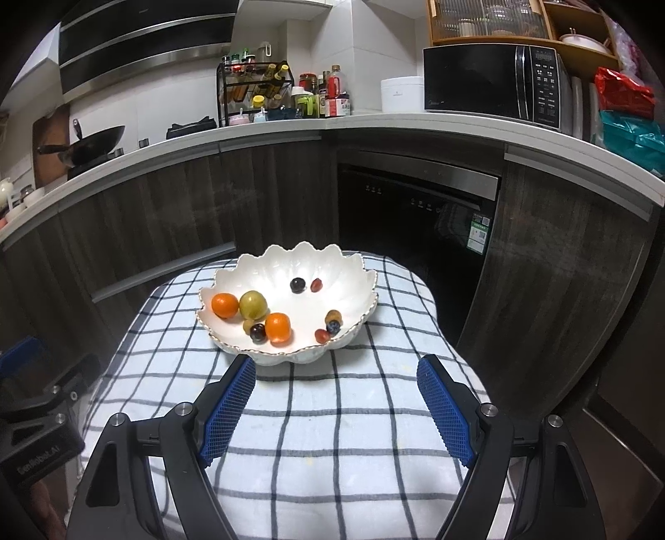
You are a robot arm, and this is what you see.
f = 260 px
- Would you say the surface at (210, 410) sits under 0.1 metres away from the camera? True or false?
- True.
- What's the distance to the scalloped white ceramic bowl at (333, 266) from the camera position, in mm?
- 483 millimetres.
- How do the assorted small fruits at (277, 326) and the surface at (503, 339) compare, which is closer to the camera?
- The assorted small fruits at (277, 326).
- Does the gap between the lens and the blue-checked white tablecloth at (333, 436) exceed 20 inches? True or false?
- False.
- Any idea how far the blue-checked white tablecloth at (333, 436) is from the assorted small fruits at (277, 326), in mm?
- 168 millimetres.
